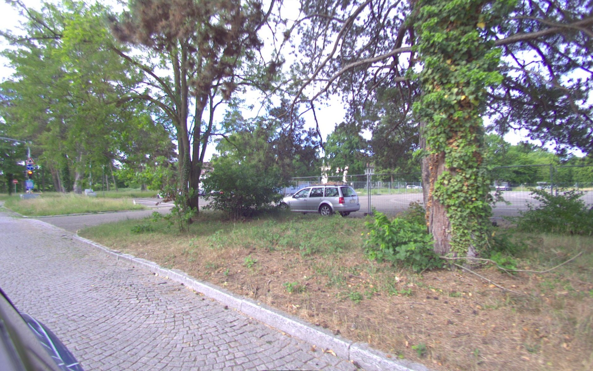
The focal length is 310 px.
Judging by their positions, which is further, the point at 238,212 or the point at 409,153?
the point at 409,153

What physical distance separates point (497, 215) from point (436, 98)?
1710mm

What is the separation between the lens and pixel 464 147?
3.93m

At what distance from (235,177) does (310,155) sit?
3.34 metres

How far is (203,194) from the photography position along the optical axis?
11.0 m

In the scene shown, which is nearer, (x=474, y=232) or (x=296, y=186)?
(x=474, y=232)

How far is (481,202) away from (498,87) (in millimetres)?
1353

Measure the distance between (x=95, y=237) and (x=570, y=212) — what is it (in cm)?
1334

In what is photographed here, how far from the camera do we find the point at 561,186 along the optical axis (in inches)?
349

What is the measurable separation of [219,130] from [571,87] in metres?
12.6

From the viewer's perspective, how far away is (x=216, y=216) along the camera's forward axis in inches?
477

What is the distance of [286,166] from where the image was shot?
38.1ft

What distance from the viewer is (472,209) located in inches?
155

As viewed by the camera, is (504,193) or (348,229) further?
(348,229)

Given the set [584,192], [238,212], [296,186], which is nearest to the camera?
[584,192]

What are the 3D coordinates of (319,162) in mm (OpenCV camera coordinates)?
(1148, -912, 13014)

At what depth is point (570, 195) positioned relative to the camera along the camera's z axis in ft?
27.5

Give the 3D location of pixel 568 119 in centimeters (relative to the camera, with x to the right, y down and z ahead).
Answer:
(908, -208, 1013)

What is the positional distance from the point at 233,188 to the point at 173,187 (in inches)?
105

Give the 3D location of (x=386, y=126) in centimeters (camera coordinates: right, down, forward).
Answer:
(446, -263, 1450)

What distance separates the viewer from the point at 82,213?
64.2 feet

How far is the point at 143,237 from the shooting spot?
8397 millimetres

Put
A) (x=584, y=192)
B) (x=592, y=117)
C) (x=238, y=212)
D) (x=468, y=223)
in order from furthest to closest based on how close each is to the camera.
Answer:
1. (x=238, y=212)
2. (x=584, y=192)
3. (x=592, y=117)
4. (x=468, y=223)
